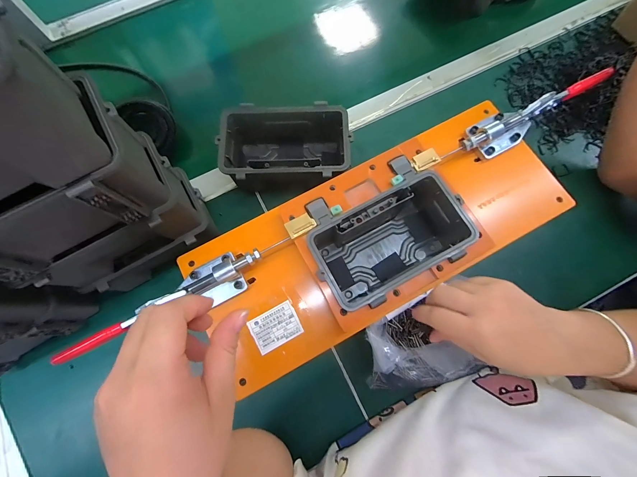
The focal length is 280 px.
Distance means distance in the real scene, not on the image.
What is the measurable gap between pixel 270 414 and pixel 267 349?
0.11 m

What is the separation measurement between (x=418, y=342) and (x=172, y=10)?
1408 millimetres

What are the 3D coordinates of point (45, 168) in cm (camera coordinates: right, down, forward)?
(-17.7, -4.5, 18.0)

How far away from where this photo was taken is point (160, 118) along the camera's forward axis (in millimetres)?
439

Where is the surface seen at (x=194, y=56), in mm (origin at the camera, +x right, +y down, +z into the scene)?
(-528, -777, 1188)

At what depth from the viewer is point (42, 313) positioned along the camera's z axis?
1.034 feet

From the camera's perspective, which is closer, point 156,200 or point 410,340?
point 156,200

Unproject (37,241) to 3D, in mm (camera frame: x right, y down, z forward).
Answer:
(-240, 3, 238)

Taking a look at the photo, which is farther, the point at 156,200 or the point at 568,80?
the point at 568,80

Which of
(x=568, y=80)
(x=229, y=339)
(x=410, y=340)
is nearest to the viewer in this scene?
(x=229, y=339)

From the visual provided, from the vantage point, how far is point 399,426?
0.931 ft

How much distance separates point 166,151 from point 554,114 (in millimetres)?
627

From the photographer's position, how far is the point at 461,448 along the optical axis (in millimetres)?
245

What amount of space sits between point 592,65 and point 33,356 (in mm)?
930

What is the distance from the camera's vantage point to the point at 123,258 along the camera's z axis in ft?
1.10

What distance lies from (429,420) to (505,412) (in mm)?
68

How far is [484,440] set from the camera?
0.24 m

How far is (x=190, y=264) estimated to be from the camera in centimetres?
33.6

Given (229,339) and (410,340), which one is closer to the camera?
(229,339)

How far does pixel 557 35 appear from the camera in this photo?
19.25 inches

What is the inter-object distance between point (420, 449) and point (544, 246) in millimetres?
345

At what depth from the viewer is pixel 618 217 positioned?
16.30 inches

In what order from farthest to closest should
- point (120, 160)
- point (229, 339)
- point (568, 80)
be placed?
1. point (568, 80)
2. point (120, 160)
3. point (229, 339)
